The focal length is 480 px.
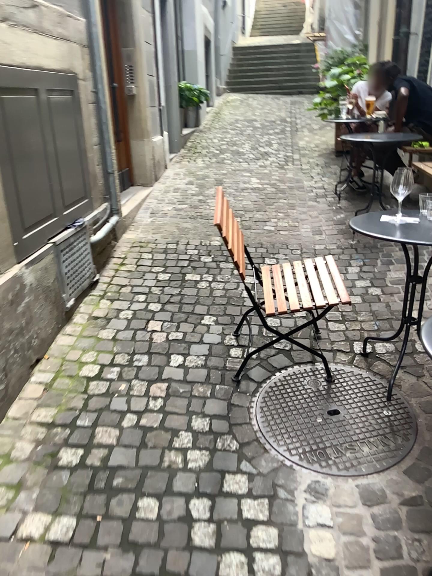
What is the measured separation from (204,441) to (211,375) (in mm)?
422

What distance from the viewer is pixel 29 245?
237cm

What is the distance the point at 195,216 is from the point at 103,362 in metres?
2.18

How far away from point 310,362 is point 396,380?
16.1 inches

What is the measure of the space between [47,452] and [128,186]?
352 cm

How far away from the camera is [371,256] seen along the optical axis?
11.4 feet

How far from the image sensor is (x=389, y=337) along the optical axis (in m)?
2.54

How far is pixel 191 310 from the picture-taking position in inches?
113

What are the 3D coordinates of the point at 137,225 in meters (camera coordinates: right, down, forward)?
(-0.67, -0.49, 4.14)

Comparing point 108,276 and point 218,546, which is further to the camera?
point 108,276

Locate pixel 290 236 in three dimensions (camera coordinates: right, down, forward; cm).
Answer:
(62, -37, 395)

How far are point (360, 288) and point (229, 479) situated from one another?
5.46 ft

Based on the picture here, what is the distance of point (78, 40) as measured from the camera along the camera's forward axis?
3113 millimetres

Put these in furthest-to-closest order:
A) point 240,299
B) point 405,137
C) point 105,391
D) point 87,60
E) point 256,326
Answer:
point 405,137 → point 87,60 → point 240,299 → point 256,326 → point 105,391

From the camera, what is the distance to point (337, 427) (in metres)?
2.03

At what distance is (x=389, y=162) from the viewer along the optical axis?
14.4 ft

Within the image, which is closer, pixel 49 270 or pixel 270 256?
pixel 49 270

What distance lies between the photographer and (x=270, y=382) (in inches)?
91.0

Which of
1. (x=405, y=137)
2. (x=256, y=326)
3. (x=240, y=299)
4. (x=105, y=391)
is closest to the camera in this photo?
(x=105, y=391)

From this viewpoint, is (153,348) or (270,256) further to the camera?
(270,256)

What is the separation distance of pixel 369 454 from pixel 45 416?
136 centimetres

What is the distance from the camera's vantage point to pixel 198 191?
4883mm

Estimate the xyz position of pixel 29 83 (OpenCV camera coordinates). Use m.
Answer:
(-0.93, -0.99, 2.40)
